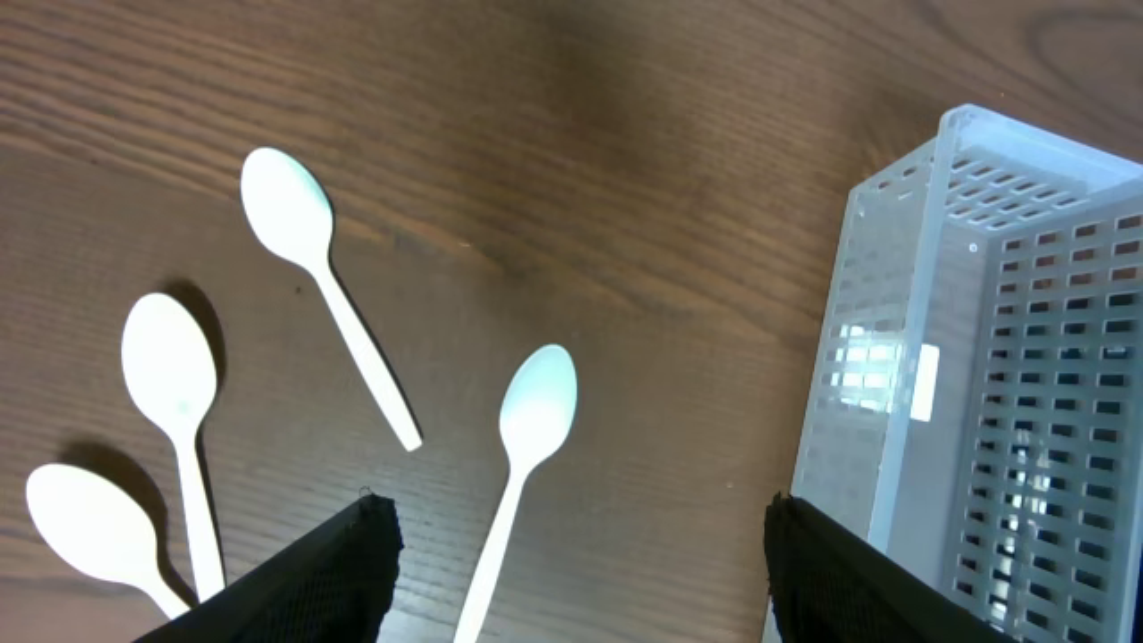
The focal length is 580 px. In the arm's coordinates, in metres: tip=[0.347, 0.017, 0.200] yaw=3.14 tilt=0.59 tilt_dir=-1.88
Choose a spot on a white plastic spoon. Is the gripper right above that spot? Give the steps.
White plastic spoon: pixel (283, 197)
Going straight down, the gripper lands at: (494, 428)
Gap right in the picture ~ -0.107 m
Gap up in the picture ~ 0.115 m
Picture right, in the arm's axes = (cos(yaw), sin(yaw)) = (cos(3.14), sin(3.14)) = (-1.000, 0.002)
Picture up, in the arm's axes = (-sin(yaw), cos(yaw)) = (-0.002, -1.000)
Move = gap right * picture right + gap up * picture up = -0.107 * (-1.000, 0.002) + 0.115 * (-0.002, -1.000) = (0.107, -0.115) m
Goal = tip + move = (0.347, 0.017) + (0.107, -0.115) = (0.454, -0.098) m
Length of the move = sqrt(0.107**2 + (-0.115)**2) = 0.157 m
Lined up (within 0.02 m)? 0.157 >= 0.02, so no
